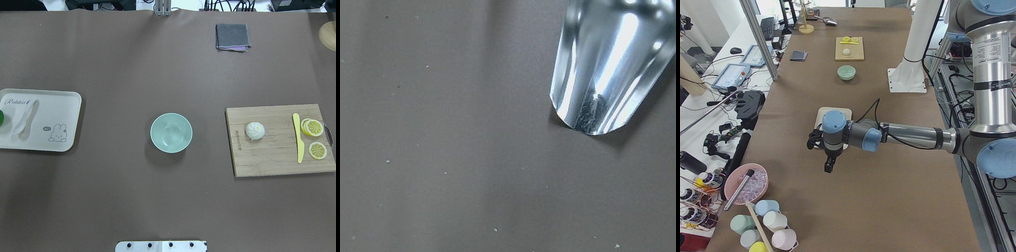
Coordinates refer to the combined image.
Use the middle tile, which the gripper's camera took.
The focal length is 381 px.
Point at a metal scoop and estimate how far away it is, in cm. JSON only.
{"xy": [622, 54], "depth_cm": 31.4}
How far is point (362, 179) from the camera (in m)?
0.35
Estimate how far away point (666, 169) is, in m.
0.32
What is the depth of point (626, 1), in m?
0.32
